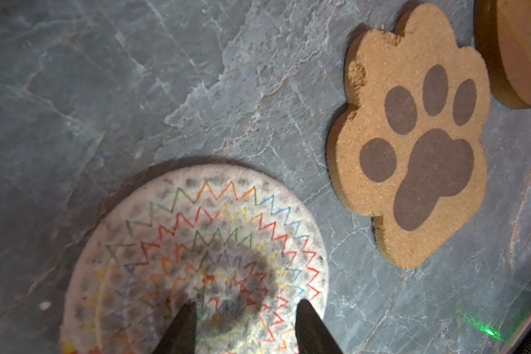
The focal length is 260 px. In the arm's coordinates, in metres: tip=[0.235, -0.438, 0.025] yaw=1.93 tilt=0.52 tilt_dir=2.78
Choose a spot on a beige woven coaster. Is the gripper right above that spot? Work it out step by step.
Beige woven coaster: at (196, 281)
Spot straight below the gripper: (237, 306)
Offset right in the image ≈ -0.016 m
Offset up in the image ≈ 0.011 m
Image right, in the arm's axes = (cos(yaw), sin(yaw)) = (cos(1.93), sin(1.93)) = (-0.352, 0.936)
Image up, in the arm's axes = (-sin(yaw), cos(yaw)) = (-0.936, -0.352)
Move = offset right × image right + offset up × image up = -0.016 × (-0.352, 0.936) + 0.011 × (-0.936, -0.352) = (-0.005, -0.019) m
Goal = tip + move = (0.235, -0.438) + (-0.005, -0.019) = (0.230, -0.457) m
Length of the move = √((-0.005)² + (-0.019)²) = 0.01965 m
Lined up (within 0.02 m)? 0.01965 < 0.02, so yes
